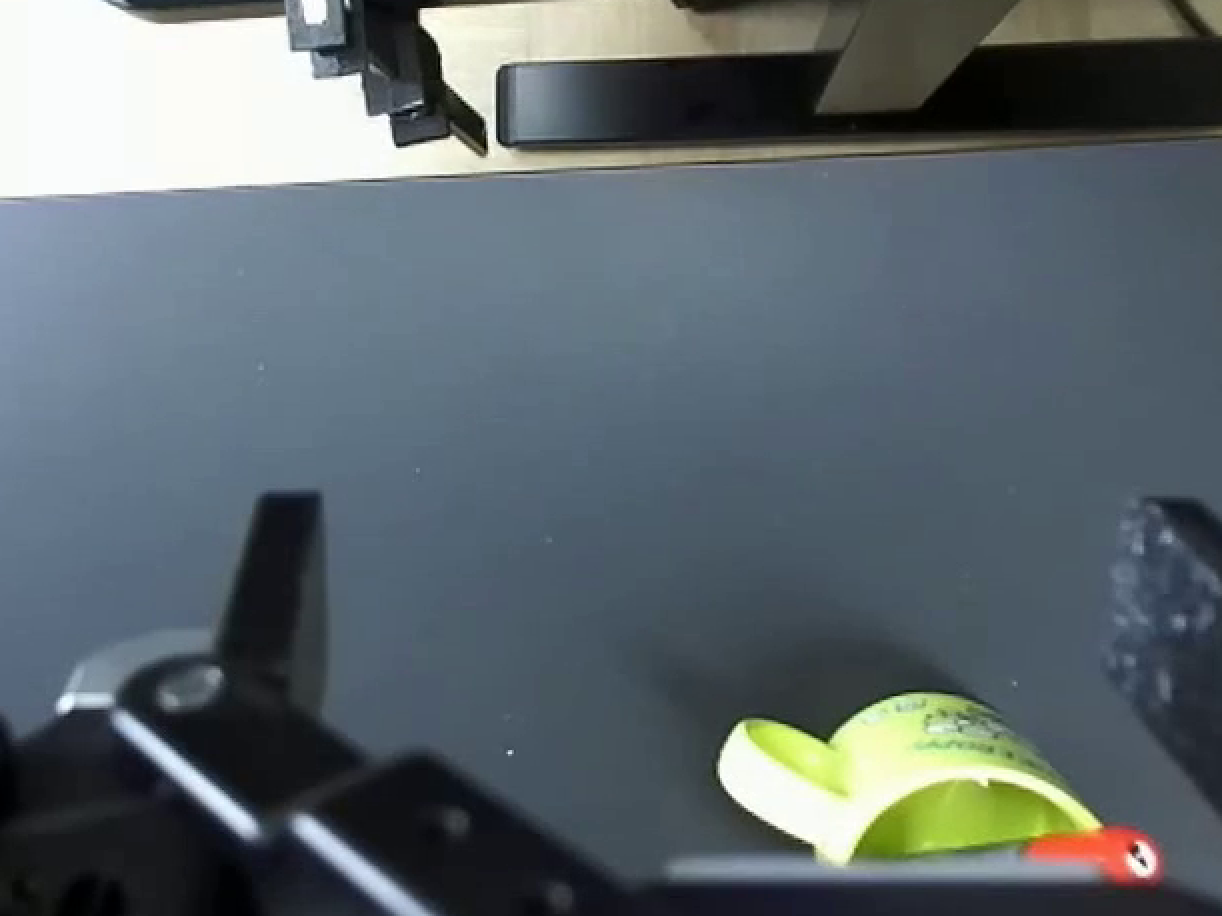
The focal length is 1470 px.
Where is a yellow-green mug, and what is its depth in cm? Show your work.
Position in the image: (929, 783)
Endpoints: (736, 800), (1041, 757)
Size in the image = √((1041 − 736)² + (800 − 757)²) = 308 px
Physical size ≈ 9.5 cm
Distance = focal length × physical size / size in the image = 1470 × 9.5 / 308 = 45.3 cm
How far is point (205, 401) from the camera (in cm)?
56.2
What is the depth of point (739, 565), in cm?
53.0
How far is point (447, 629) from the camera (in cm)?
54.9
